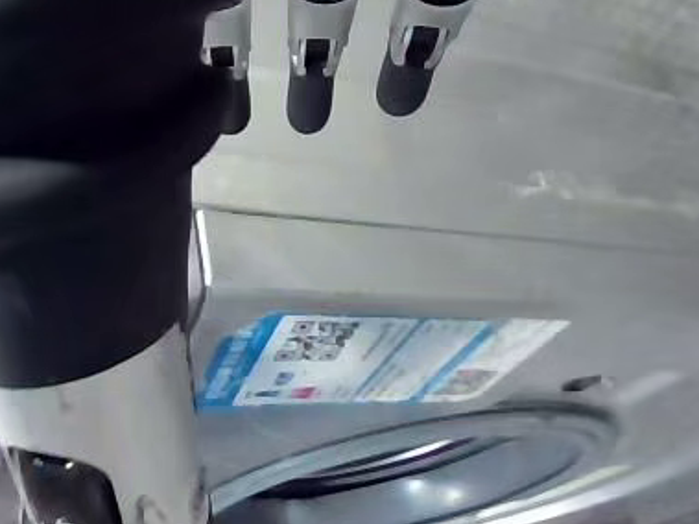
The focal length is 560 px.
Relative to the spot at (222, 226), the spot at (539, 342) is further back by 7 centimetres.
Of the spot at (201, 248) and the spot at (135, 85), the lower depth value goes to the spot at (135, 85).
Between the spot at (314, 52) and the spot at (537, 338), the one that lies farther from the camera is the spot at (537, 338).
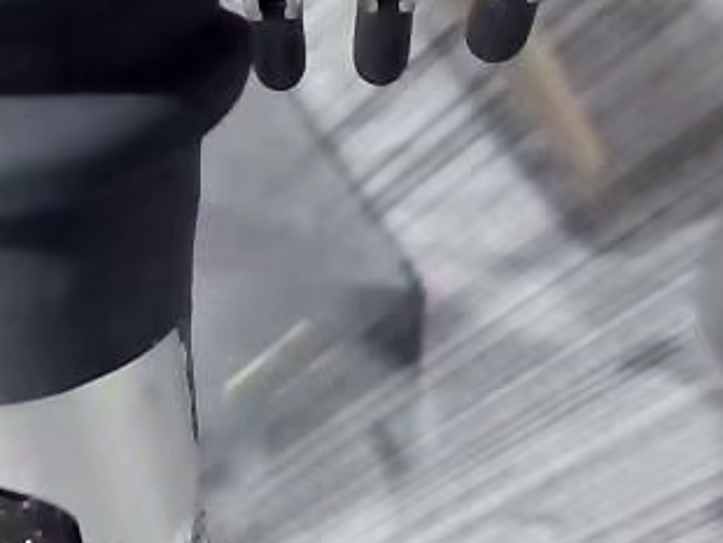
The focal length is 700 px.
Relative to the spot at (47, 350), the spot at (385, 224) is further back by 61 centimetres.
Of the spot at (570, 313) and the spot at (190, 513), the lower depth value goes to the spot at (190, 513).
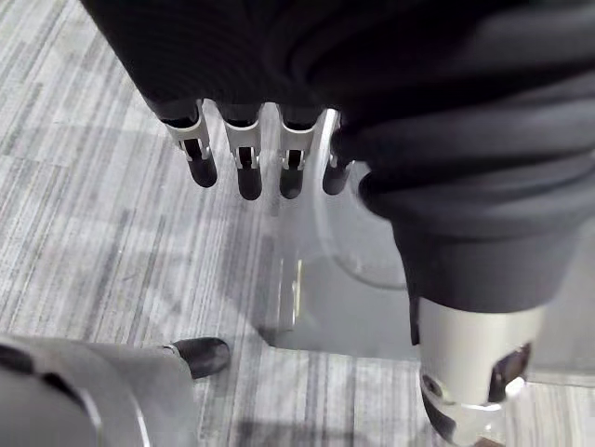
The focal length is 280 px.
Relative to the spot at (67, 413), the spot at (244, 298) is further back by 43 centimetres.
Of the spot at (456, 353) and the spot at (360, 411), the lower depth value goes to the spot at (456, 353).
